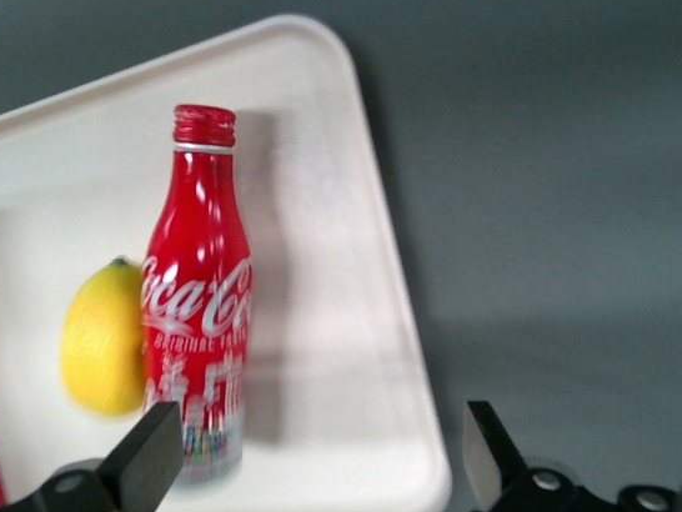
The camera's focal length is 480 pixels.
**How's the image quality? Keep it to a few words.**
Somewhat blurry, soft focus

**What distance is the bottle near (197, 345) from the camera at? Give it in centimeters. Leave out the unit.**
22.7

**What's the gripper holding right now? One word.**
Nothing

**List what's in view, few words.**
Red Coca-Cola bottle, lemon, white tray, gripper fingers

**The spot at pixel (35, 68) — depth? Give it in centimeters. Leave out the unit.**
27.9

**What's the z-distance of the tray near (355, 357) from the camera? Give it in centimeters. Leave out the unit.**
26.6

